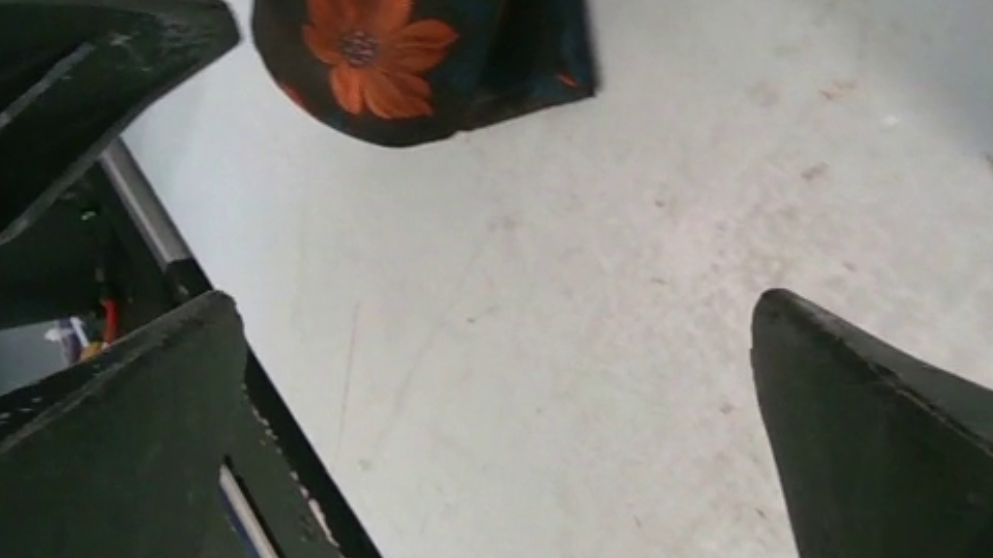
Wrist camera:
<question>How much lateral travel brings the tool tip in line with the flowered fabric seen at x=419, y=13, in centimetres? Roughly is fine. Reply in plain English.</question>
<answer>With respect to the gripper tips, the lateral displacement of the flowered fabric seen at x=419, y=13 is 2 centimetres left.</answer>
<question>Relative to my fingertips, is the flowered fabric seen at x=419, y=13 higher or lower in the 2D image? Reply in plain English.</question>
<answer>The flowered fabric seen at x=419, y=13 is higher in the 2D image.</answer>
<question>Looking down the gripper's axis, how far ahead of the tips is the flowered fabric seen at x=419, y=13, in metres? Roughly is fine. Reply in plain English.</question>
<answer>The gripper's remaining advance to be level with the flowered fabric seen at x=419, y=13 is 0.09 metres.</answer>
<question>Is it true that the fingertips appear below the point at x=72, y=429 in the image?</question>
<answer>No.</answer>
